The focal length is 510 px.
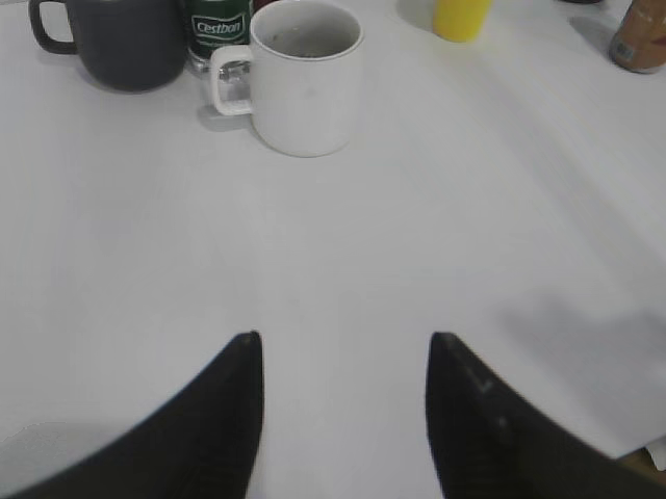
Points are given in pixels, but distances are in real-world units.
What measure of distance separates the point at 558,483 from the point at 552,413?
25.5 cm

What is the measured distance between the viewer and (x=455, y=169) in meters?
0.404

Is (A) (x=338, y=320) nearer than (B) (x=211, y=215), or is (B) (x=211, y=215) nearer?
(A) (x=338, y=320)

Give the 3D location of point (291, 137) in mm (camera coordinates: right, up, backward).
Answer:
(-31, 72, -390)

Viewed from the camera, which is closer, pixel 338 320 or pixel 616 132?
pixel 338 320

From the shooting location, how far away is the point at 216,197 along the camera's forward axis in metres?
0.375

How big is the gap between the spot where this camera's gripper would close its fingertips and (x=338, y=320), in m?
0.198

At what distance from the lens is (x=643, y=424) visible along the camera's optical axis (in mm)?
288

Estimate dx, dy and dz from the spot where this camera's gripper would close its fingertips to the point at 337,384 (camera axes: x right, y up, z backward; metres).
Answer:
(0.000, -0.051, -0.173)

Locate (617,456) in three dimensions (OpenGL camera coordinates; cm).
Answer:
(15.3, -12.1, -27.7)

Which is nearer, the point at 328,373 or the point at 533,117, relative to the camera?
the point at 328,373

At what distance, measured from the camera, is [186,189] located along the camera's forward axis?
14.86 inches

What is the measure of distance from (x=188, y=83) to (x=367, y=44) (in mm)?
179

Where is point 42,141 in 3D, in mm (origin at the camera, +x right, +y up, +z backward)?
(-225, 70, -400)

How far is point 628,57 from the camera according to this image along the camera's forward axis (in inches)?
19.46

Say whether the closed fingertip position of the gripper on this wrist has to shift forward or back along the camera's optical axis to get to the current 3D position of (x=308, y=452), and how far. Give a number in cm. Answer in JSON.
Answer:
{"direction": "forward", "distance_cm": 14.9}

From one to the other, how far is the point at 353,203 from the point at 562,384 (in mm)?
179

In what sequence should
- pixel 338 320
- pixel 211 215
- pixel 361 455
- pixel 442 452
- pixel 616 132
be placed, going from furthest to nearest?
pixel 616 132 → pixel 211 215 → pixel 338 320 → pixel 361 455 → pixel 442 452

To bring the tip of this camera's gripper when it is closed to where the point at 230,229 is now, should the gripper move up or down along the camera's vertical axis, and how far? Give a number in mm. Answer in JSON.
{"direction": "up", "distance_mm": 37}

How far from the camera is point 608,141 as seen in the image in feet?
1.430

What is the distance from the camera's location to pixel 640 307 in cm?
33.5

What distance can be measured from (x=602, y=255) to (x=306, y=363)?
0.220 meters

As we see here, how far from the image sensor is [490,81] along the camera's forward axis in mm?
481

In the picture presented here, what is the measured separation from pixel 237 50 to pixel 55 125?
0.168 m

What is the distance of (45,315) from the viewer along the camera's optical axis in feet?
1.013

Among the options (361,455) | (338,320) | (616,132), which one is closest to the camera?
(361,455)

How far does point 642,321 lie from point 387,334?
16.4 centimetres
